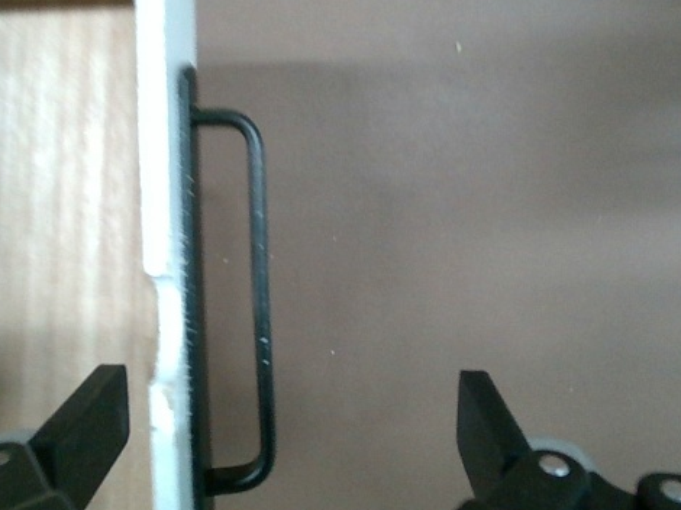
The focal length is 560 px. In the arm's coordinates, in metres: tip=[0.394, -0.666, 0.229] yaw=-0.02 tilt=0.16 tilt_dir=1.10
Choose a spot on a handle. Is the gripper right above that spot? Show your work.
Handle: at (226, 480)
Going straight down, the gripper lands at: (292, 298)
Offset right in the image ~ -0.027 m
Offset up in the image ~ -0.048 m
Image right, in the arm's axes = (cos(yaw), sin(yaw)) = (cos(-0.02), sin(-0.02)) = (1.000, -0.020)
Image up, in the arm's axes = (-sin(yaw), cos(yaw)) = (0.020, 1.000)
Move = offset right * image right + offset up * image up = -0.027 * (1.000, -0.020) + (-0.048) * (0.020, 1.000) = (-0.028, -0.047) m
Goal = tip + move = (0.394, -0.666) + (-0.028, -0.047) = (0.366, -0.713) m
Distance to move = sqrt((-0.028)**2 + (-0.047)**2) = 0.055 m
Lined up (within 0.02 m)? 0.055 >= 0.02, so no
